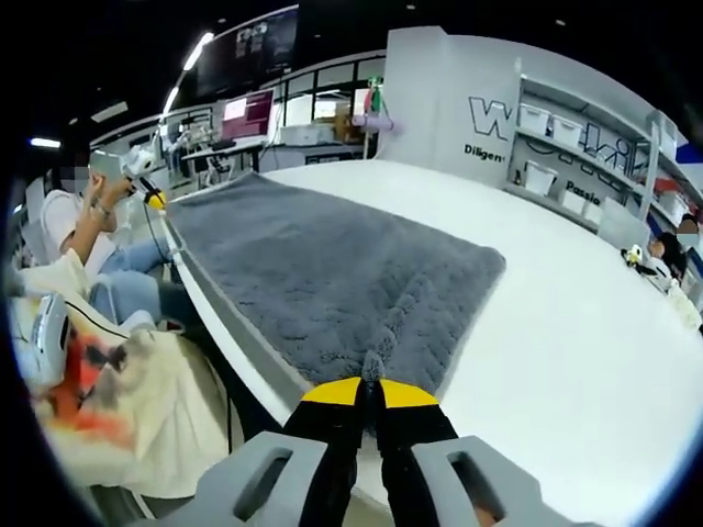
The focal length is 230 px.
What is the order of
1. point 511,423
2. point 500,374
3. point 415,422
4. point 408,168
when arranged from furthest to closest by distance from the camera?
point 408,168 > point 500,374 > point 511,423 > point 415,422

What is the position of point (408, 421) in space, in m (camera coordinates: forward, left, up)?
(0.072, -0.015, -0.053)

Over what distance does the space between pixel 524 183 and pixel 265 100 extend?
7.358ft

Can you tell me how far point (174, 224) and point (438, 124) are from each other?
9.383 feet

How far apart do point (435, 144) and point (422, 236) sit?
8.873ft

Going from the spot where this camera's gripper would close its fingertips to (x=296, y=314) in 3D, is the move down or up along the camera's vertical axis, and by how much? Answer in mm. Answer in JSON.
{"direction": "up", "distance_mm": 24}

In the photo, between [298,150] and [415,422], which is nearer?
[415,422]

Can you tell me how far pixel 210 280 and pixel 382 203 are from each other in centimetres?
39.0

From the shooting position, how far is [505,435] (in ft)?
0.375

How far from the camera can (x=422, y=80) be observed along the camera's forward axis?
6.616ft

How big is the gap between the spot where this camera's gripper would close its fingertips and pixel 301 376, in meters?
0.057

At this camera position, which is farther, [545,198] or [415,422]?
[545,198]

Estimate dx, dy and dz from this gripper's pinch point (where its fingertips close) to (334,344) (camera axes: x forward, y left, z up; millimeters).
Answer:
(23, 33, 9)

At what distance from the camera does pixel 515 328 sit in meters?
0.205

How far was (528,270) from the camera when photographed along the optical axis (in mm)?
312

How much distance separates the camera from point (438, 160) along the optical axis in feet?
8.248

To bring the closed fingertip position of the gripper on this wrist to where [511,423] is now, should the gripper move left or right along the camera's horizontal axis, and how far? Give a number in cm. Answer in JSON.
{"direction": "right", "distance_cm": 9.7}

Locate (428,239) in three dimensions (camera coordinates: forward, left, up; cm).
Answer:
(30.6, -8.5, 4.7)

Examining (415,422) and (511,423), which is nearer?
(415,422)

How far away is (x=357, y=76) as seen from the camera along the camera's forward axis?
2983 mm

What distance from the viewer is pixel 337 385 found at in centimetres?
9.6

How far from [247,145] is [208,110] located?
18.182 ft

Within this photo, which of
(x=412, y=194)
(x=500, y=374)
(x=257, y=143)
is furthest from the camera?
(x=257, y=143)

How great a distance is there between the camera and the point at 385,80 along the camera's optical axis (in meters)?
2.189

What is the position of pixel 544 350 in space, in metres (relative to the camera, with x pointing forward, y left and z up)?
(0.178, -0.182, -0.078)

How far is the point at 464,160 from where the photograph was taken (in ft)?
7.723

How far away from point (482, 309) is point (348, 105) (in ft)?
14.441
